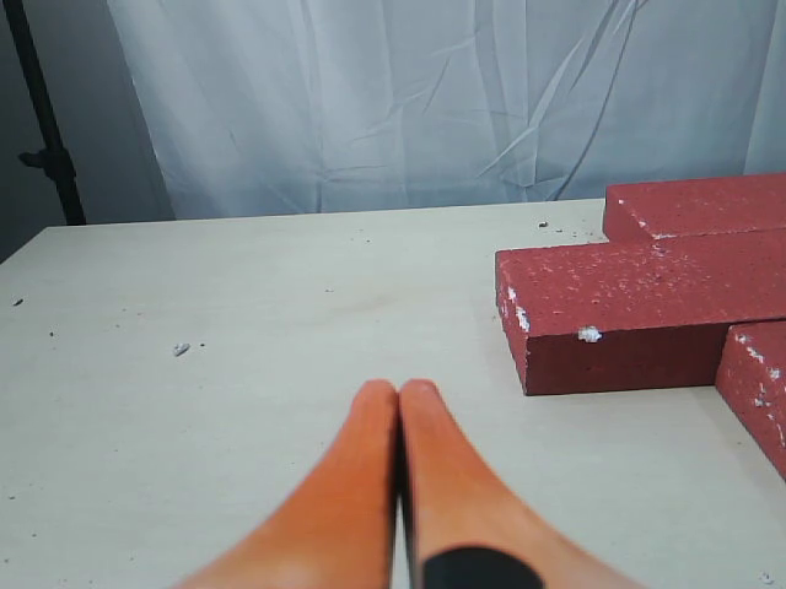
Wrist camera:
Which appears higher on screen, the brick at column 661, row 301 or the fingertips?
the brick at column 661, row 301
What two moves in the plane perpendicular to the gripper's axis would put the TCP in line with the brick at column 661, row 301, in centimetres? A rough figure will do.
right 18 centimeters and down 9 centimeters
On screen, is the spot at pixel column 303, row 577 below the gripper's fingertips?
yes
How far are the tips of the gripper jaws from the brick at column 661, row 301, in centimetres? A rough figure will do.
34 centimeters
